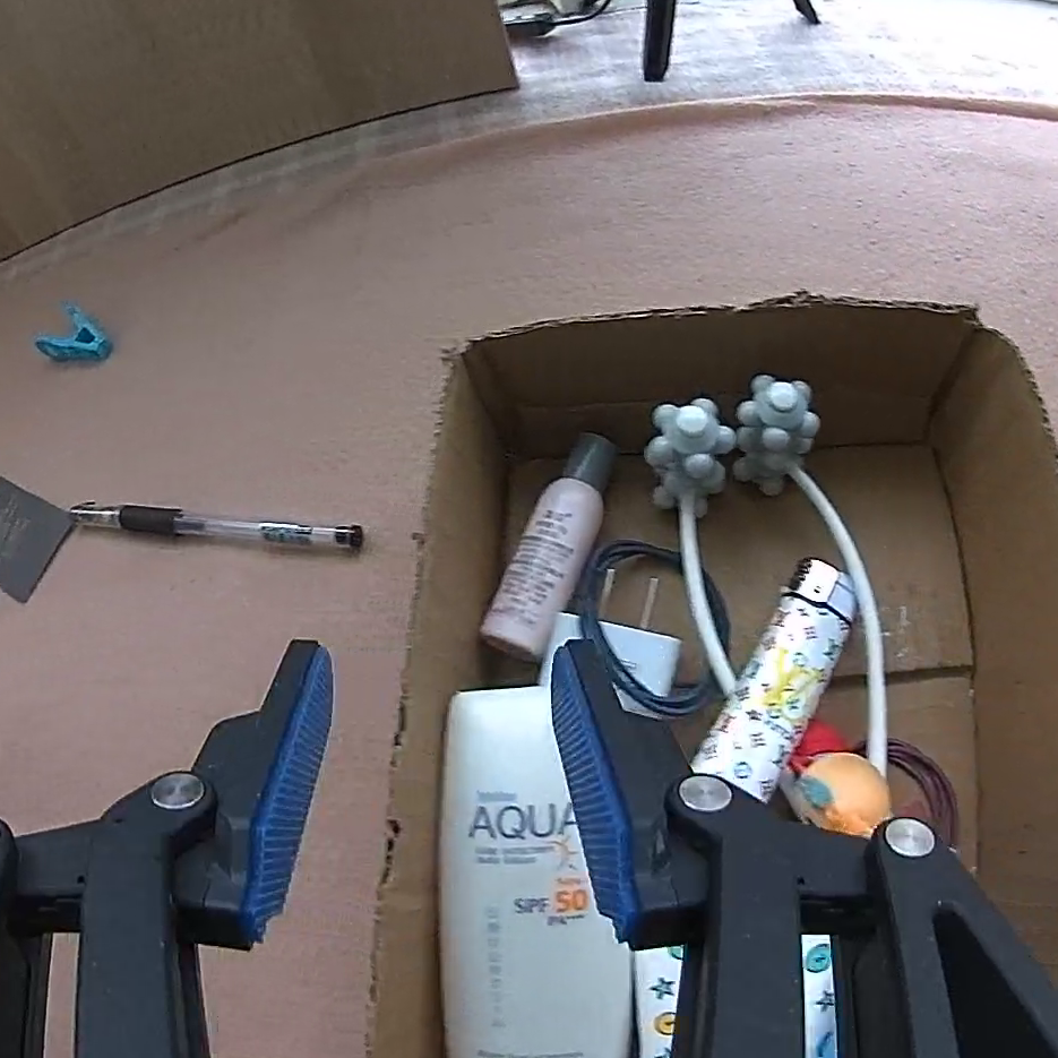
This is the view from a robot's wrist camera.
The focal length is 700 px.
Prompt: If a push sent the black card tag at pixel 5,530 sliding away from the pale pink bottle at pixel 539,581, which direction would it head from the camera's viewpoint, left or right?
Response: left

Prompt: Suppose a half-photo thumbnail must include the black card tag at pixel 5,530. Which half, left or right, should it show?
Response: left

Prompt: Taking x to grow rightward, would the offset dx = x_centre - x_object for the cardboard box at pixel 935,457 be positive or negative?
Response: negative

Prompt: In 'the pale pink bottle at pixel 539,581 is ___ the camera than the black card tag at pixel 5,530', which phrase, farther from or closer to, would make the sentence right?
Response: closer to

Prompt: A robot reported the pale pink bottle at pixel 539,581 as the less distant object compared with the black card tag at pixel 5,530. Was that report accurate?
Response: yes

